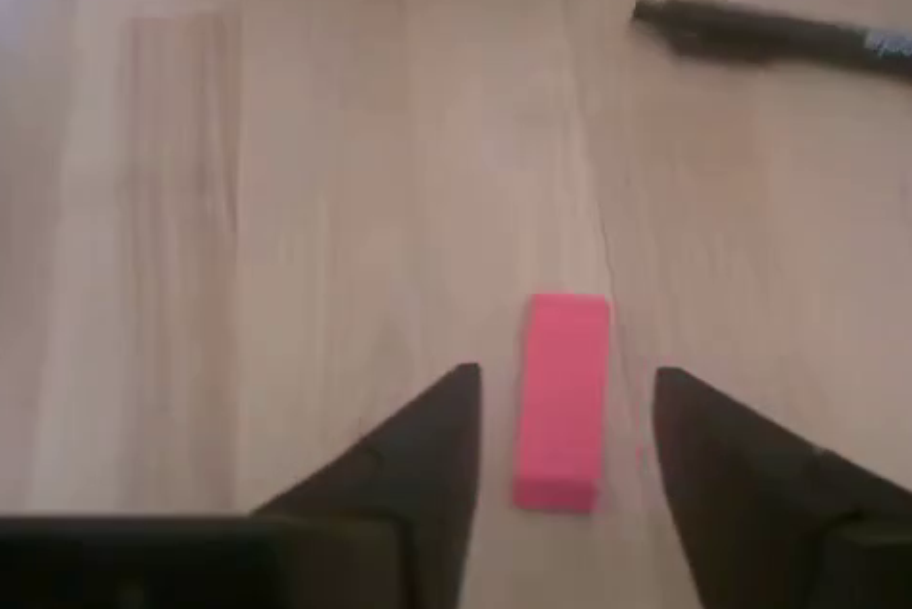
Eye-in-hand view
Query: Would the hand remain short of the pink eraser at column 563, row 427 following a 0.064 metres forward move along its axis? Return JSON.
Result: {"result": false}
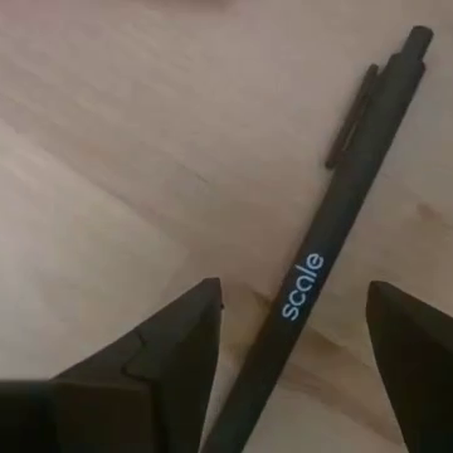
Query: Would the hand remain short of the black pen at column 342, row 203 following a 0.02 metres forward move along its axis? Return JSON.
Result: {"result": false}
